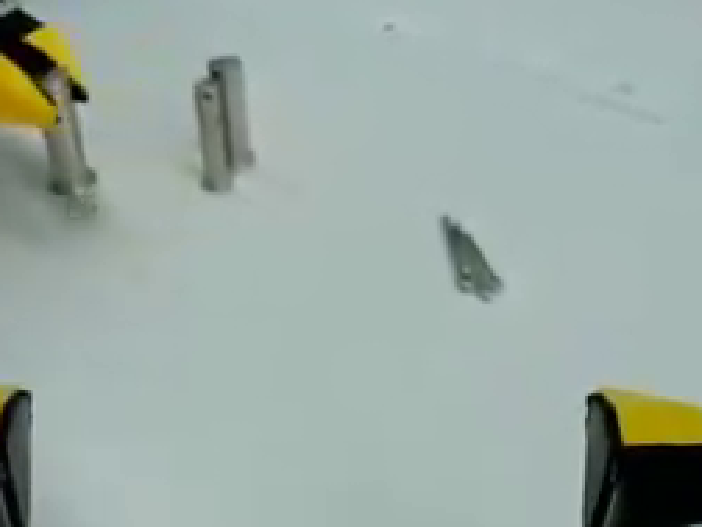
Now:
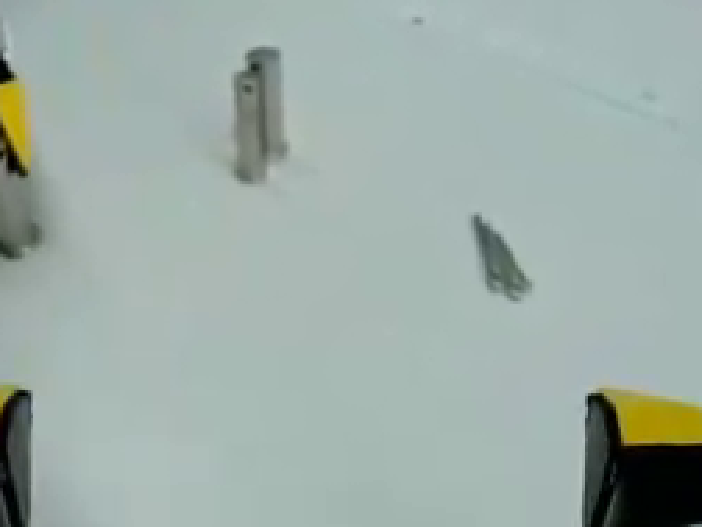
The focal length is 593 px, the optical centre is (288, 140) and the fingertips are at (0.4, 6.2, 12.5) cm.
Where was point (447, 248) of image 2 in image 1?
[420, 249]
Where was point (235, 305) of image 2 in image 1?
[203, 311]
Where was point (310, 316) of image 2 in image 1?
[278, 321]
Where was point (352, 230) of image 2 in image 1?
[321, 234]
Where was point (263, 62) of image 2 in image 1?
[224, 70]
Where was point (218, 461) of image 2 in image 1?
[191, 466]
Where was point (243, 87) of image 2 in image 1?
[204, 95]
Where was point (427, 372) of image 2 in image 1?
[400, 375]
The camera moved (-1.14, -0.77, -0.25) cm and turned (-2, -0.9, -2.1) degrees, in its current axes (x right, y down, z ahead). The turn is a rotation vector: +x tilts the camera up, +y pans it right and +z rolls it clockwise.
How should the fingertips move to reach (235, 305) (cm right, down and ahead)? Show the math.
Match in image 1: (203, 311)
Lens distortion: small
With the camera's turn undone = (203, 311) rotated by (2, 0.9, 2.1) degrees = (207, 285)
Disparity in x = 207 - 235 = -28 px
Pixels from centre = 207 - 288 = -81 px
Depth = (focal length * move right - pixels from centre * move ahead) / disparity = (593 * (-1.14) - (-81) * (-0.25)) / (-28) = (-676.02 - 20.25) / (-28) = -696.27 / (-28) = 24.9 cm
Right of the camera: about -2.3 cm
Down from the camera: about 7.1 cm
From the fingertips = (right, down, depth) - fingertips = (-2.3, 7.1, 24.9) - (0.4, 6.2, 12.5) = (-2.7, 0.9, 12.4) cm
Between the fingers? no
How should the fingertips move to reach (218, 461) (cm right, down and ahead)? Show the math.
Match in image 1: (191, 466)
Lens distortion: too large to triangulate
Depth by eye: about 18.8 cm
Right of the camera: about -2.5 cm
Down from the camera: about 11.4 cm
From the fingertips = (right, down, depth) - fingertips = (-2.5, 11.4, 18.8) - (0.4, 6.2, 12.5) = (-2.9, 5.2, 6.3) cm
Between the fingers? no
